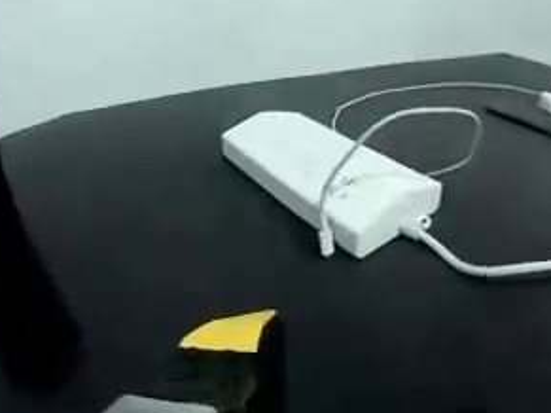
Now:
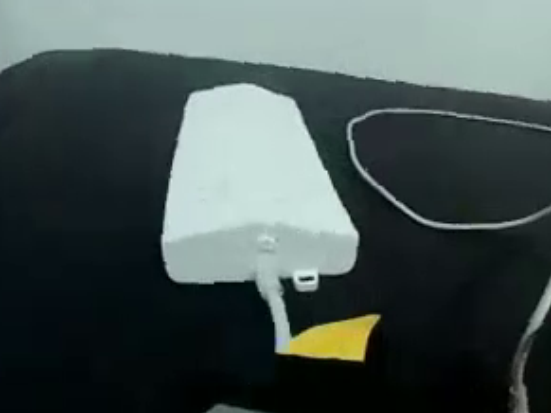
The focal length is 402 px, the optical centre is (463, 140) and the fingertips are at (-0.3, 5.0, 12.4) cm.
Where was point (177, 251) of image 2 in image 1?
[366, 234]
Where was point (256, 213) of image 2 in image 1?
[392, 190]
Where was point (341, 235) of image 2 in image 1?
[433, 186]
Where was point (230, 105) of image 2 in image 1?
[281, 129]
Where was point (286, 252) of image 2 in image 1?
[414, 208]
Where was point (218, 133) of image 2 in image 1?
[300, 152]
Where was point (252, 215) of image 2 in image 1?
[391, 192]
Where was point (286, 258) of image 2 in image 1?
[414, 212]
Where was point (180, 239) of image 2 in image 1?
[366, 226]
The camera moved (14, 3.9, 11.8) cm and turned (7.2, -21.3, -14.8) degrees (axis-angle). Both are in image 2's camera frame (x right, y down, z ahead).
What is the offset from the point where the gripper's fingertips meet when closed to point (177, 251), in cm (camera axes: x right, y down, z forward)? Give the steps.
Match in image 1: (366, 234)
Lens distortion: too large to triangulate
Estimated depth ≈ 14.2 cm
Right of the camera ≈ -12.9 cm
Down from the camera ≈ 5.0 cm
Offset = (right, down, depth) - fingertips = (-12.9, 5.0, 14.2) - (-0.3, 5.0, 12.4) = (-12.6, 0.0, 1.8) cm
Between the fingers? no
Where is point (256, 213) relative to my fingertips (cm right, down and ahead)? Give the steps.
Match in image 1: (392, 190)
Lens distortion: too large to triangulate
Estimated depth ≈ 17.3 cm
Right of the camera ≈ -10.0 cm
Down from the camera ≈ 3.5 cm
Offset = (right, down, depth) - fingertips = (-10.0, 3.5, 17.3) - (-0.3, 5.0, 12.4) = (-9.7, -1.5, 4.9) cm
Between the fingers? no
